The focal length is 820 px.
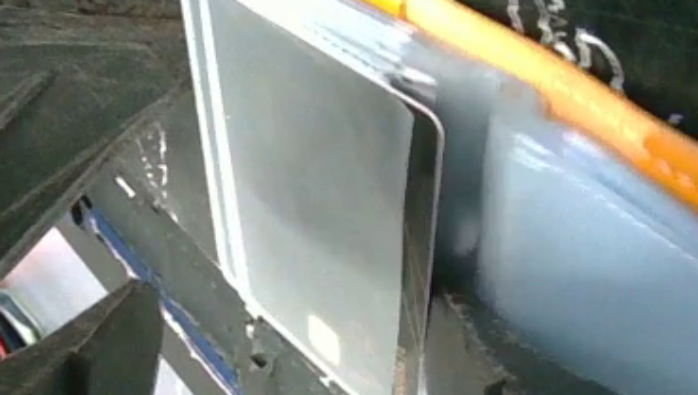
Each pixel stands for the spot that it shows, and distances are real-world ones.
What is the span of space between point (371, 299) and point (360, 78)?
48 mm

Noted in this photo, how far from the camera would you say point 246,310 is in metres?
0.258

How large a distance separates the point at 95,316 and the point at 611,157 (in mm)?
76

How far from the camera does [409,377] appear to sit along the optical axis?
0.520ft

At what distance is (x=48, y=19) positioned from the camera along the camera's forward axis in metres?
0.154

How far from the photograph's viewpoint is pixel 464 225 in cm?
12.7

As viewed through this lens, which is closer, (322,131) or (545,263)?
(545,263)

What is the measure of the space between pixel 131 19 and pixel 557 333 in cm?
10.2

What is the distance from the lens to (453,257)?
0.434 feet

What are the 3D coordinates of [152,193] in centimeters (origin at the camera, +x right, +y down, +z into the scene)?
(-6.5, -0.1, 27.1)

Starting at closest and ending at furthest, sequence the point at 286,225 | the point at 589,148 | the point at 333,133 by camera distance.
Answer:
the point at 589,148 < the point at 333,133 < the point at 286,225

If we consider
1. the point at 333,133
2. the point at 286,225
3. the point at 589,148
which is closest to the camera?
the point at 589,148

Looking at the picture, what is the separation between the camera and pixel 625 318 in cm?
10.7

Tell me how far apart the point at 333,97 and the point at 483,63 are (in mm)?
27

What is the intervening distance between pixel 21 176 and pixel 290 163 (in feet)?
0.196

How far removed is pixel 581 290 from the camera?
112mm

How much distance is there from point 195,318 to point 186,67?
0.154 m

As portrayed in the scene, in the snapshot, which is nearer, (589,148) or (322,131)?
(589,148)

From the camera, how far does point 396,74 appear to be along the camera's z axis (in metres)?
0.119

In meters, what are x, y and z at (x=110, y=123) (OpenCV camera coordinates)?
(-0.050, -0.016, 0.172)

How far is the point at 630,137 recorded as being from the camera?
10.1 cm

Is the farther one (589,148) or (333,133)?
(333,133)

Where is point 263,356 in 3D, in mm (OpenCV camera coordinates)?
(-27, 51, 261)
